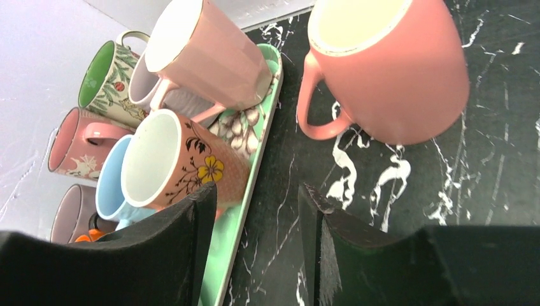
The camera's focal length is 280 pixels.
**How far is the salmon mug at (x=385, y=57) from the end effector fingertips in mm? A rough figure will do. Leave out the unit.**
94

**How far is the green floral tray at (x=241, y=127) from the end effector fingertips in mm? A rough figure will do. Leave out the unit.**
182

**How far is the handle at (x=325, y=132) from the end effector fingertips in mm? A rough figure will do. Leave out the unit.**
102

**How far is the pink mug at (x=88, y=134) from the end effector fingertips in mm? A rough figure will do. Leave out the unit.**
255

